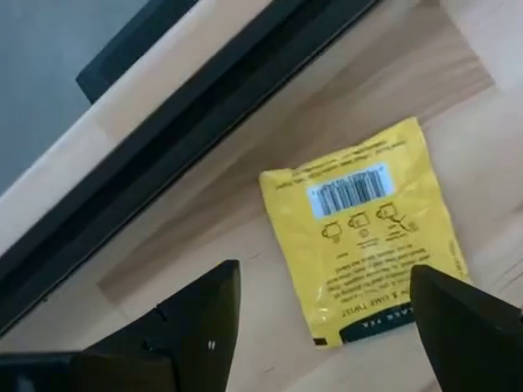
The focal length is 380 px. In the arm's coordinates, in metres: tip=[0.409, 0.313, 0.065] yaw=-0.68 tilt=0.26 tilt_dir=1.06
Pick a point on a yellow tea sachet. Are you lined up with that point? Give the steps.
Yellow tea sachet: at (369, 246)
Spot straight below the gripper: (327, 255)
Gap right in the picture ~ 0.016 m
Gap up in the picture ~ 0.004 m
Picture right, in the arm's axes = (cos(yaw), sin(yaw)) = (cos(-0.68), sin(-0.68)) = (0.778, -0.629)
Picture up, in the arm's axes = (-sin(yaw), cos(yaw)) = (0.629, 0.778)
Move = gap right * picture right + gap up * picture up = 0.016 * (0.778, -0.629) + 0.004 * (0.629, 0.778) = (0.015, -0.007) m
New position = tip + move = (0.409, 0.313) + (0.015, -0.007) = (0.424, 0.306) m
Distance to move = sqrt(0.015**2 + (-0.007)**2) = 0.017 m
Lined up (within 0.02 m)? 0.017 < 0.02, so yes
